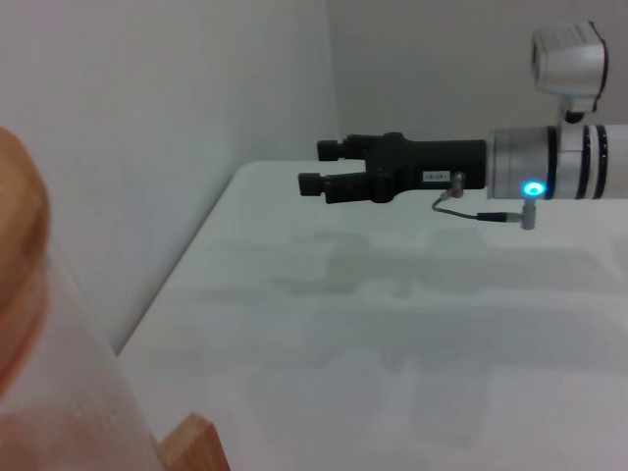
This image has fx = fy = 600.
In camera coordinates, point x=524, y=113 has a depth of 98.4 cm.
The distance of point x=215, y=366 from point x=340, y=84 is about 65.2 cm.
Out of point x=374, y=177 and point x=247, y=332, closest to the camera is point x=374, y=177.
